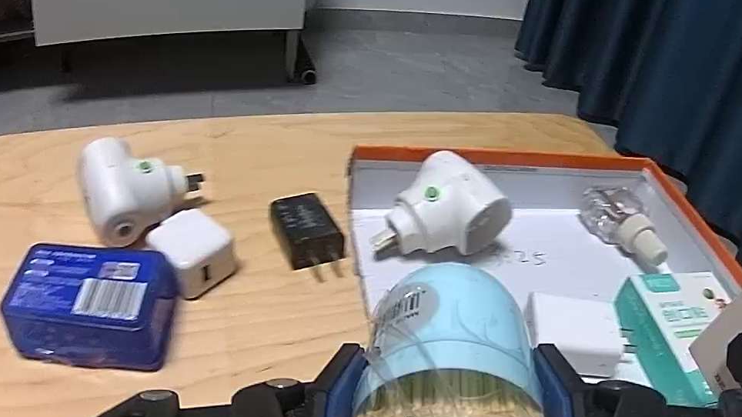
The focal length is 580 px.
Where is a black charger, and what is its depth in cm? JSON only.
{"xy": [309, 232], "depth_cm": 31.9}
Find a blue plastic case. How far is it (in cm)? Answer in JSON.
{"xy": [91, 309], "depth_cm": 22.8}
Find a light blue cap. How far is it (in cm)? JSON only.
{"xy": [466, 320], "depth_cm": 12.8}
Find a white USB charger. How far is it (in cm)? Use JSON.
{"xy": [193, 251], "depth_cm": 27.9}
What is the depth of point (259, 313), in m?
0.29
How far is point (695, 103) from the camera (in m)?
1.18
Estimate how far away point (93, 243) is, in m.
0.30
